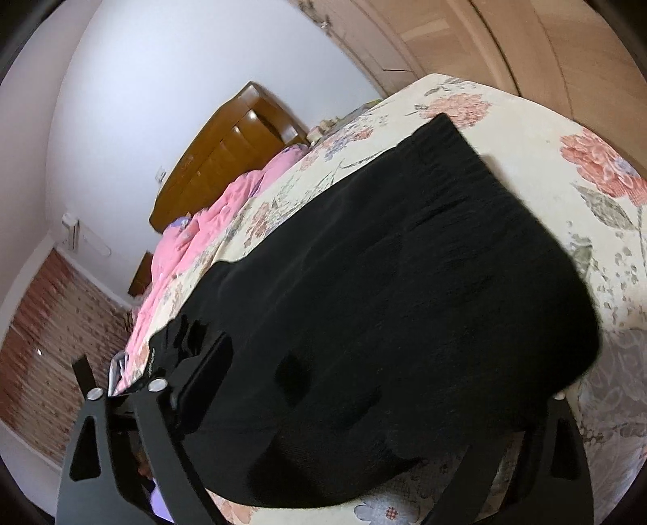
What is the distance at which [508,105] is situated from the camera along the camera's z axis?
5.96 inches

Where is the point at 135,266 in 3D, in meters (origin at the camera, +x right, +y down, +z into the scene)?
(-2.722, -0.020, 2.813)

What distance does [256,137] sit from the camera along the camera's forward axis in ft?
5.027

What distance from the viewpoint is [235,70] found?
4.214 ft

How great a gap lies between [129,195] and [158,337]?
102.74 inches

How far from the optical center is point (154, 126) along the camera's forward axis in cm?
153.0

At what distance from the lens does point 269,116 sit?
1.477 metres

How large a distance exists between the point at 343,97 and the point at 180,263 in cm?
154.7

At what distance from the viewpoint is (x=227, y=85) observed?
1.362 meters

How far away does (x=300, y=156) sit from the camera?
1.372 metres

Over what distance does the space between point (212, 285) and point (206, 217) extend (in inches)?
56.94

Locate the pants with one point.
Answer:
(404,291)

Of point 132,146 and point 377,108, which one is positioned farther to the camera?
point 132,146

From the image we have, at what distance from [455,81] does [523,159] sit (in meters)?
0.233

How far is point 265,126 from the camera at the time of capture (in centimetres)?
148.4

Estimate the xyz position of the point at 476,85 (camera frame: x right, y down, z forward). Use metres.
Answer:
(0.188, -0.228, 0.205)

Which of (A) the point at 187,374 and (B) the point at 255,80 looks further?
(B) the point at 255,80

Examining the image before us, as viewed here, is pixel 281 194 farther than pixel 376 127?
Yes
